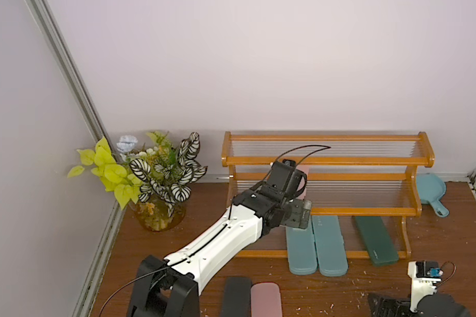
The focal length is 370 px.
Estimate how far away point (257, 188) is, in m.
0.73
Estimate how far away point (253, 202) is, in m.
0.67
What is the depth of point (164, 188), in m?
0.88
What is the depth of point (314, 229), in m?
1.06
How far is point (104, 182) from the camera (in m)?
0.91
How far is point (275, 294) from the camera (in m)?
0.96
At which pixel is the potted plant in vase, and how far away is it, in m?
(152, 178), 0.879 m
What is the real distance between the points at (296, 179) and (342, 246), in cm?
35.7
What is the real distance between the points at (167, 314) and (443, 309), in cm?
39.7
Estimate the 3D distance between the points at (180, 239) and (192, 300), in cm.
63.5
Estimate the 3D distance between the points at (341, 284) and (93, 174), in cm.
68.8
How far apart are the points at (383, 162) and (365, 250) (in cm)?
27.4
